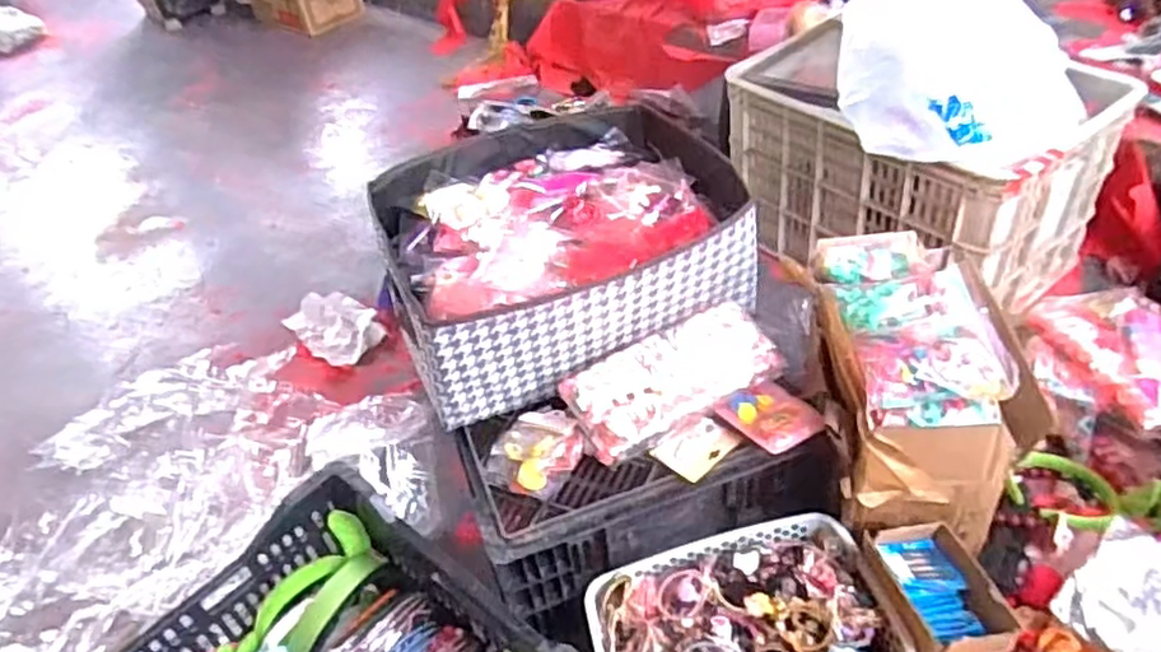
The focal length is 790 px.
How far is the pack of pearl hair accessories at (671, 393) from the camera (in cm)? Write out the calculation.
Edges: (580, 429), (760, 330)
Actual span ≈ 22.4 cm
Span in pixels = √((760 - 580)² + (429 - 330)²) = 205 px
Distance from the camera = focal length × actual span / span in pixels = 790 × 22.4 / 205 = 86.3 cm
